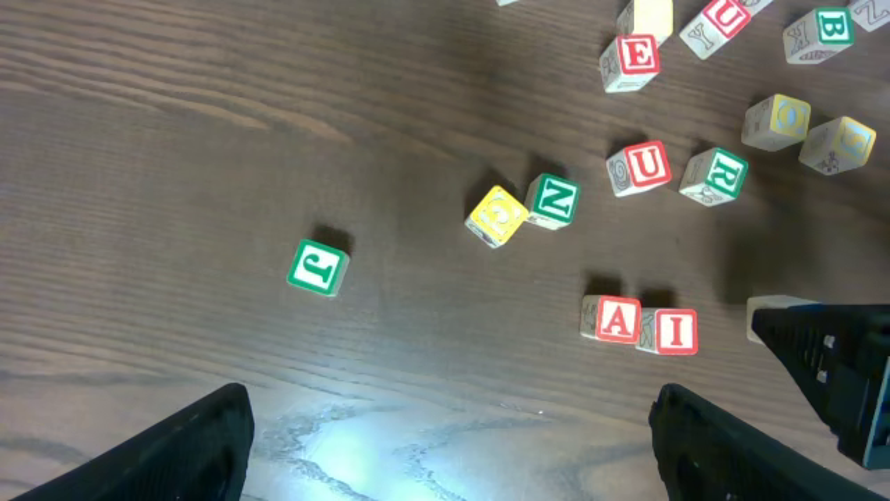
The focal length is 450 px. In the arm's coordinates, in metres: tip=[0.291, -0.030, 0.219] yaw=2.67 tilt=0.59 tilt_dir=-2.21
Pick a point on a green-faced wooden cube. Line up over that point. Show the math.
Green-faced wooden cube: at (320, 265)
Spot straight below the gripper: (409, 338)
Gap right in the image ≈ -0.059 m
Gap up in the image ≈ 0.047 m
Image right, in the arm's axes = (cos(yaw), sin(yaw)) = (cos(2.67), sin(2.67)) = (-0.891, 0.454)
Image up, in the arm's axes = (-sin(yaw), cos(yaw)) = (-0.454, -0.891)
Move = gap right · image right + gap up · image up = -0.059 · (-0.891, 0.454) + 0.047 · (-0.454, -0.891) = (0.031, -0.069) m
Goal = tip + move = (0.291, -0.030) + (0.031, -0.069) = (0.322, -0.099) m
Length of the move = √(0.031² + (-0.069)²) = 0.076 m
Lined up before the move (within 0.02 m)? 0.076 ≥ 0.02, so no
